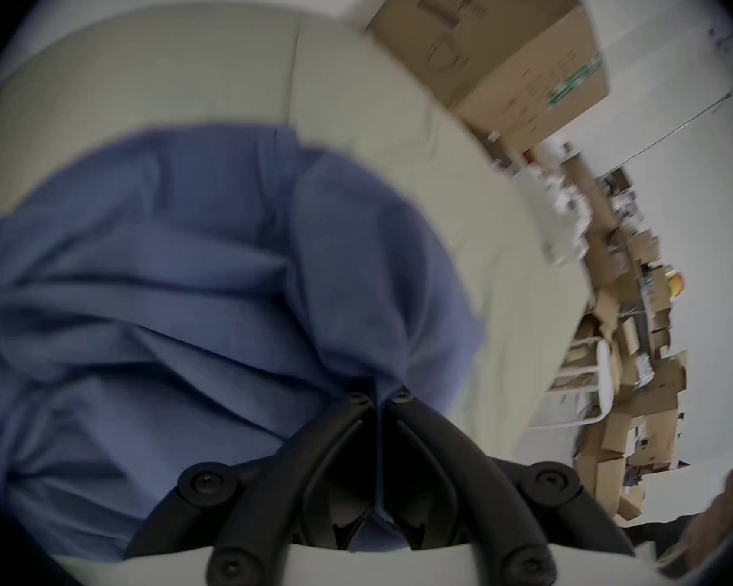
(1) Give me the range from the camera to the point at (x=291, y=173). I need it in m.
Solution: 0.175m
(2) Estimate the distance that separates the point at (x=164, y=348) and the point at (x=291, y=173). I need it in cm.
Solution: 15.4cm
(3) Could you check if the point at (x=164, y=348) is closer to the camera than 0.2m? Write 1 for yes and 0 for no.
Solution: 1
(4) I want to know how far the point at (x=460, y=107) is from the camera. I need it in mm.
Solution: 462mm
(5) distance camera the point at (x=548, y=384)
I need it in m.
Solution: 0.303m
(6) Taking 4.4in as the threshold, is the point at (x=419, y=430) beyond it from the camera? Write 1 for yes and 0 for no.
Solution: 0
